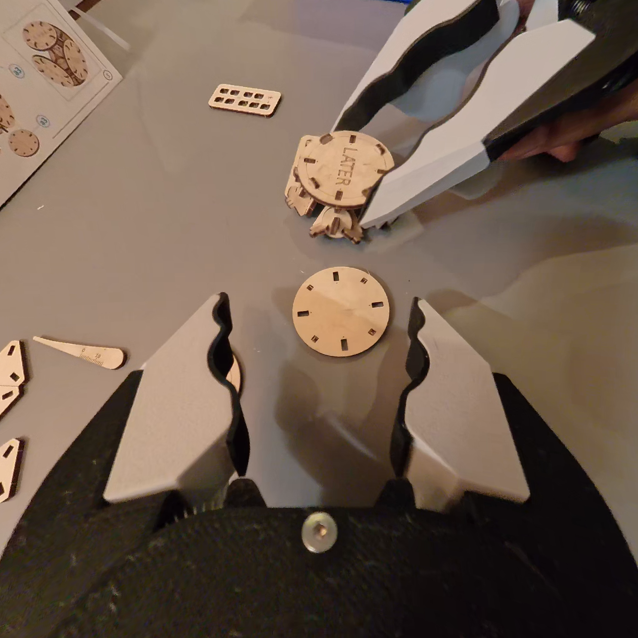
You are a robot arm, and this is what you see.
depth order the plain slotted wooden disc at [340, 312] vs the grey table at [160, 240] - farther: the grey table
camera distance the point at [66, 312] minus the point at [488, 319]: 2.8 cm
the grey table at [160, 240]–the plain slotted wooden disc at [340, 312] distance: 13.0 cm
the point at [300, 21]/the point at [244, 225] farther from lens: the point at [300, 21]
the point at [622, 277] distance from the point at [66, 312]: 32.1 cm
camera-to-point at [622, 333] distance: 15.1 cm
